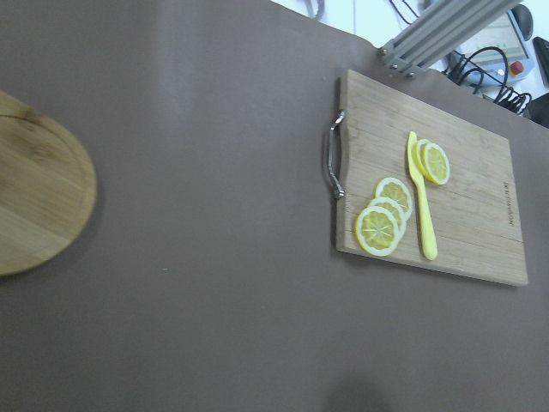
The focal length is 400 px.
est. distance the board at pixel <467, 210> to the spot at pixel <455, 72>	35.8 cm
camera depth of the board at pixel <467, 210>	55.2 cm
more remote of the spot at pixel <248, 172> and the spot at pixel <455, 72>	the spot at pixel <455, 72>
the spot at pixel <220, 73> camera range	43.7 cm
less depth (the spot at pixel <219, 29> vs the spot at pixel <99, 21>)	the spot at pixel <99, 21>
lens-to-spot at pixel <363, 285> distance	45.2 cm
